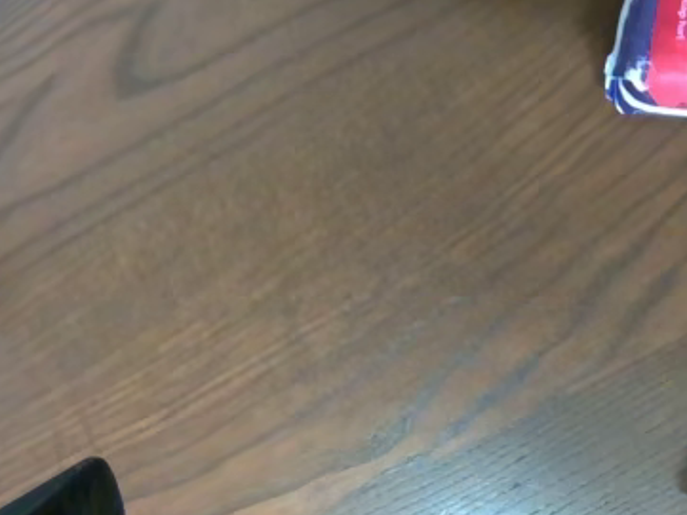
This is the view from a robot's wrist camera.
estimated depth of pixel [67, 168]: 0.371 meters
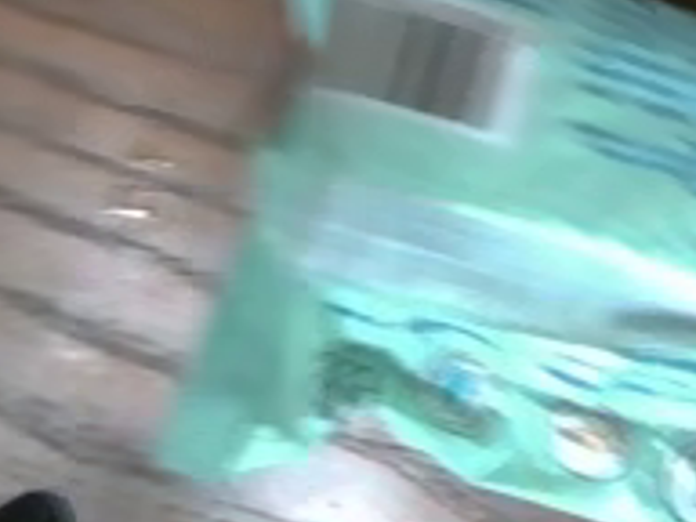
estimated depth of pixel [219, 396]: 0.164 meters
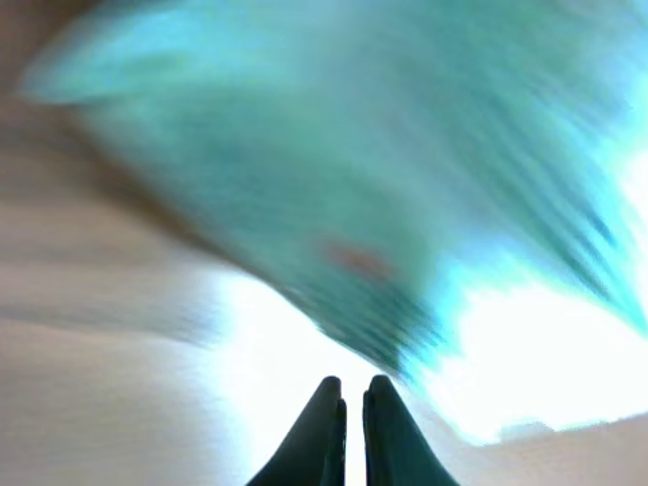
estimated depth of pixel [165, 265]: 0.096 meters
